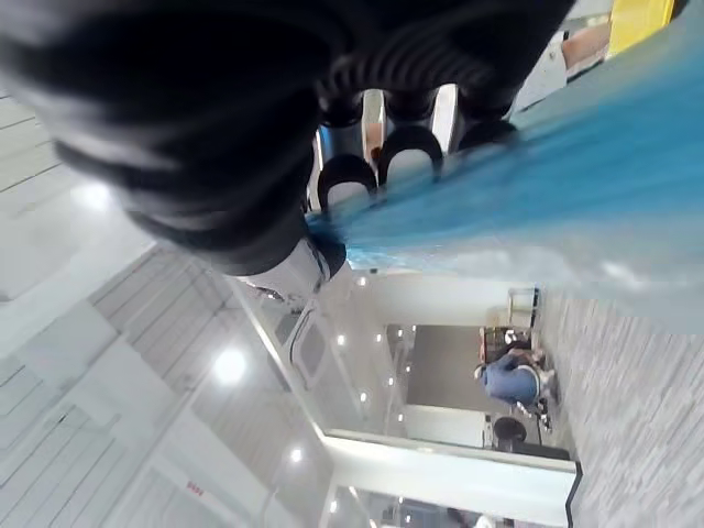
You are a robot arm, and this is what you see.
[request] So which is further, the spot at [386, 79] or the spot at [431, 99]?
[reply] The spot at [431, 99].
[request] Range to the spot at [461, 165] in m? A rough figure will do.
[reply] About 0.08 m.
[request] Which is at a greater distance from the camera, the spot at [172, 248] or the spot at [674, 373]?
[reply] The spot at [674, 373].
